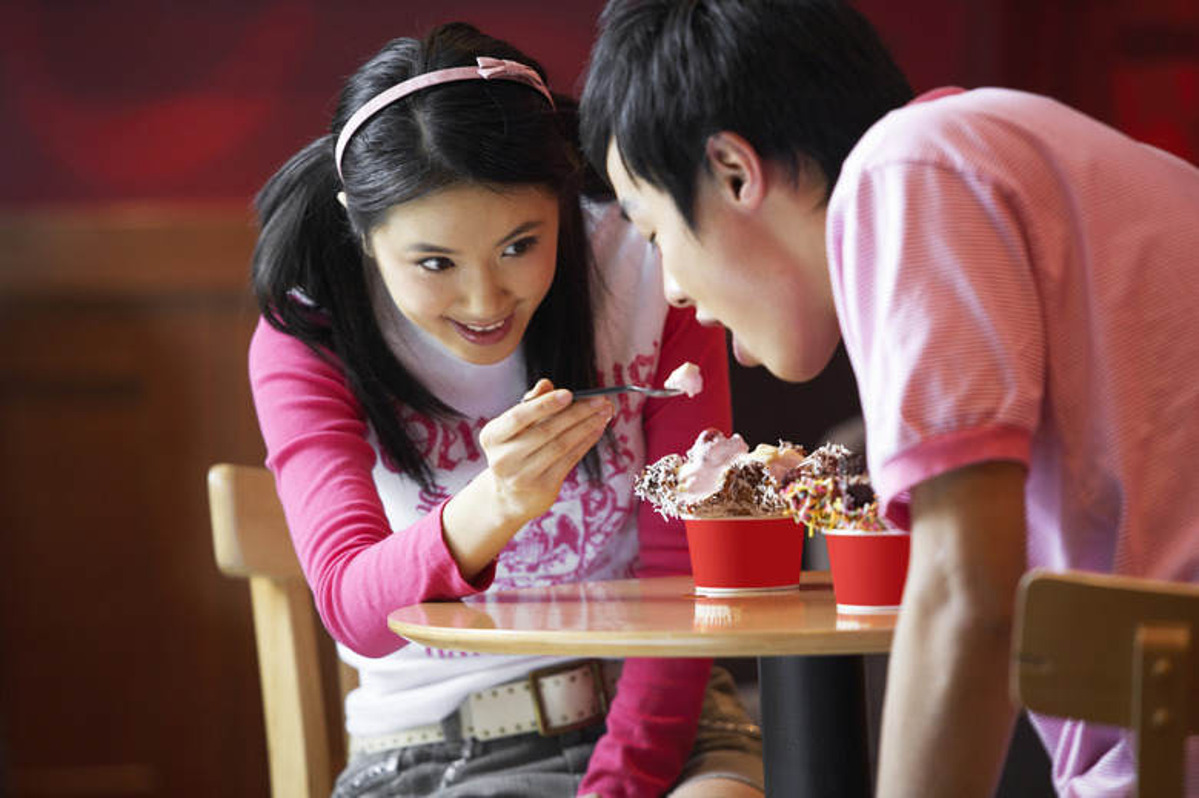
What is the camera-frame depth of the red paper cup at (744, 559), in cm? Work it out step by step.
Edge pixels: (689, 554), (802, 552)
Real span across the view ≈ 8.6 cm
Span in the image = √((802 - 689)² + (554 - 552)²) = 113 px
Focal length ≈ 3900 px
Depth = focal length · real span / span in the image = 3900 · 8.6 / 113 = 296.8 cm
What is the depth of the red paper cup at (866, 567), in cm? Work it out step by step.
Edge pixels: (828, 560), (909, 560)
Real span across the view ≈ 6.0 cm
Span in the image = 909 - 828 = 81 px
Depth = focal length · real span / span in the image = 3900 · 6.0 / 81 = 288.9 cm
